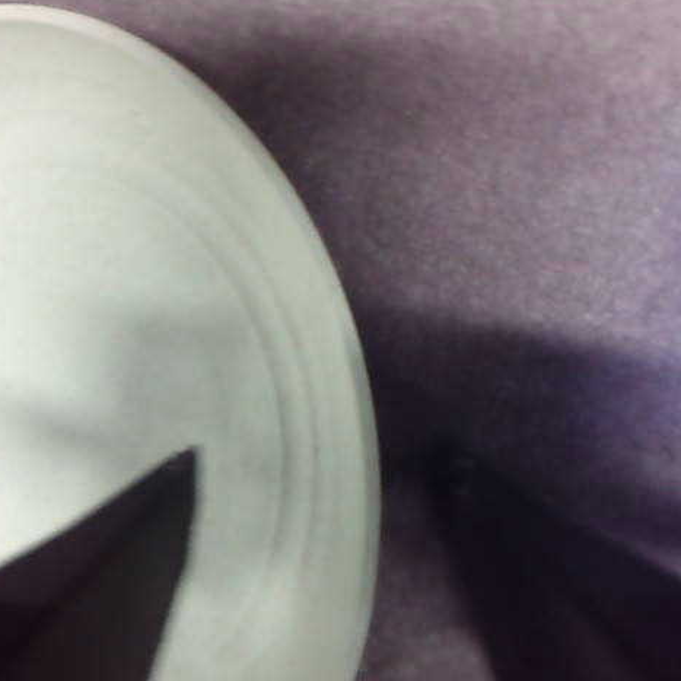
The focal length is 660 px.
how much left or right till im lined up with the plate at (x=94, y=290)
Use a full sentence.
Answer:
Compared with the fingertips, the plate at (x=94, y=290) sits off to the side by 0.051 m left.
gripper pushed 0.072 m where it points... still short of the plate at (x=94, y=290)? (yes/no)
Answer:
No.
How far is the plate at (x=94, y=290) displaced vertically from the end effector's aim, in the end effector frame? Use a full sentence.
Answer:
In the tool frame, the up-or-down offset from the tool line to the plate at (x=94, y=290) is 0.027 m up.
